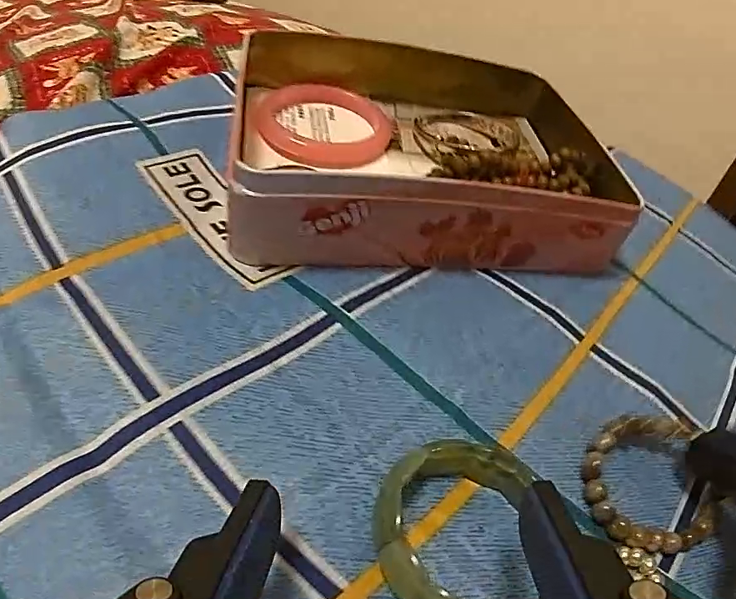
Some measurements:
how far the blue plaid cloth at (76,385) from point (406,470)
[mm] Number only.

112

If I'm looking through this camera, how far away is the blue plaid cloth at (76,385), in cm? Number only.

14.9

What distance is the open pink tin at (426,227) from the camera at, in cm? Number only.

21.4

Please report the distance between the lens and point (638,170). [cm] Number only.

35.3

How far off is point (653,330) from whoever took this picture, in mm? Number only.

233

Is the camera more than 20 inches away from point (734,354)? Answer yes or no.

no

